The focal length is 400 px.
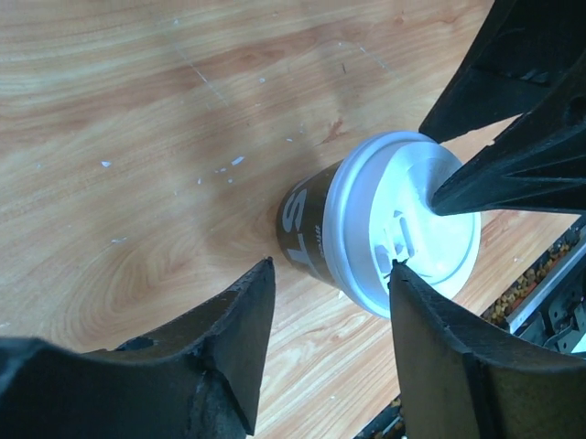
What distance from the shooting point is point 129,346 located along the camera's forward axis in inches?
3.04

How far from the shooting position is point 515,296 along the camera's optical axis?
39.3 cm

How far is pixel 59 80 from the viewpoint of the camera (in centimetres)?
20.6

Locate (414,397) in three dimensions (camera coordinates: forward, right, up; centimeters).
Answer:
(9.1, 2.9, -4.3)

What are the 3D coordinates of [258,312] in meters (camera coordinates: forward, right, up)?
(0.106, -0.009, -0.025)

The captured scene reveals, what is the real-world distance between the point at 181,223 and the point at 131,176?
3.6cm

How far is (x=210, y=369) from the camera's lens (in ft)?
0.216

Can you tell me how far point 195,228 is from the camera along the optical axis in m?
0.234

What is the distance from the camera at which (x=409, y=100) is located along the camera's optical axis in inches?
12.09

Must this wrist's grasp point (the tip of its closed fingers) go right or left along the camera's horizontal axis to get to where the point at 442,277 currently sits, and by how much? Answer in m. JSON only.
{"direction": "right", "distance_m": 0.054}

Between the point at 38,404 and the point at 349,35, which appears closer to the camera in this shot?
the point at 38,404

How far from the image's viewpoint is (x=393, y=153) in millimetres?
164

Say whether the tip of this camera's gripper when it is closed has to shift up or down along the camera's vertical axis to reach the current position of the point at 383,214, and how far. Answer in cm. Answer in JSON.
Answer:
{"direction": "up", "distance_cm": 2.1}

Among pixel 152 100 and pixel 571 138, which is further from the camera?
pixel 152 100

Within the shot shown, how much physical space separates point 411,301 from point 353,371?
0.200 metres

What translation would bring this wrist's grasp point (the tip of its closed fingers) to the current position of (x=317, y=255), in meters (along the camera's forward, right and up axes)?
(0.043, -0.003, 0.001)

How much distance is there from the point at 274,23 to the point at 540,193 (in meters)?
0.191

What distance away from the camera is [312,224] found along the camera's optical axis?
193 mm

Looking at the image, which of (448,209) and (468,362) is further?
(448,209)

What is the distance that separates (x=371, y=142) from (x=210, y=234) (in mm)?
113

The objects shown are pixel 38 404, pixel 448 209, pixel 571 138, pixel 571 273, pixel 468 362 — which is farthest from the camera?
pixel 571 273

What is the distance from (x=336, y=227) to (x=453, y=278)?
0.064m

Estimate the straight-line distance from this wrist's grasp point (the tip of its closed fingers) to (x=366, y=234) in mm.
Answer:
21

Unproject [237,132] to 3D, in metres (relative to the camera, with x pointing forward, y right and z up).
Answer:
(0.245, -0.033, 0.053)

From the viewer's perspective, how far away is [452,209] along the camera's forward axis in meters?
0.171

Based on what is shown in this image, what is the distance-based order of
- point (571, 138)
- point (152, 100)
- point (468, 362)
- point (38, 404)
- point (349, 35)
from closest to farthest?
point (38, 404) < point (468, 362) < point (571, 138) < point (152, 100) < point (349, 35)

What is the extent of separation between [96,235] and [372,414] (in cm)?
22.3
